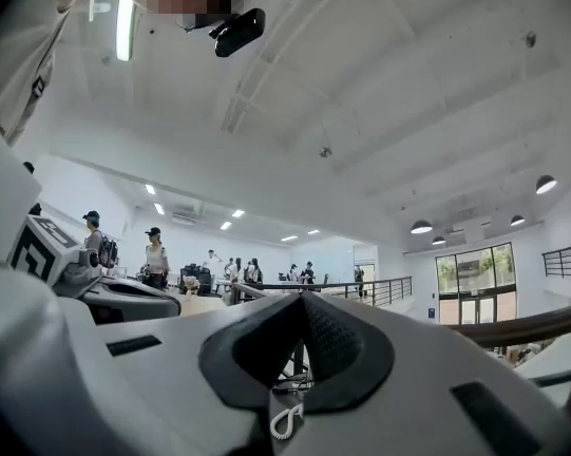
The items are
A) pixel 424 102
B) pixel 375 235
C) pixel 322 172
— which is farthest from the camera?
pixel 375 235

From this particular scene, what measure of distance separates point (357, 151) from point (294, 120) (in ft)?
5.023

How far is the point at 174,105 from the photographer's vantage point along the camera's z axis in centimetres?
195.0

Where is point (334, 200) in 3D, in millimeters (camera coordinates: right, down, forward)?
(1187, -682, 3721)

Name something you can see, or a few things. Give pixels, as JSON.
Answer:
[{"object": "coiled cord", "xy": [284, 422]}]

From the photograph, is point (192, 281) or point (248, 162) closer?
point (192, 281)

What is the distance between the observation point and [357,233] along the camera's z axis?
159.69 inches

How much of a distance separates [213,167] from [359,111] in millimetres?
2617

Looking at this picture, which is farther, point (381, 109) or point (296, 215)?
point (296, 215)

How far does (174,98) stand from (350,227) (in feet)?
15.185

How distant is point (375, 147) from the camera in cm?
274.8

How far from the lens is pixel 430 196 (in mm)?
3603

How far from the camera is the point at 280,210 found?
301.0 cm

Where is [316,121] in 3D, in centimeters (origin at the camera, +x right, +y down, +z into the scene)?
(50.2, -183.3, 236.2)

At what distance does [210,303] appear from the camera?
6.175 feet

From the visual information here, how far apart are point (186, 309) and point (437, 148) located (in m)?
4.989

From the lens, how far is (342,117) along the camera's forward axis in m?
2.186

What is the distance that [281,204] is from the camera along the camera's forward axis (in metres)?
3.027
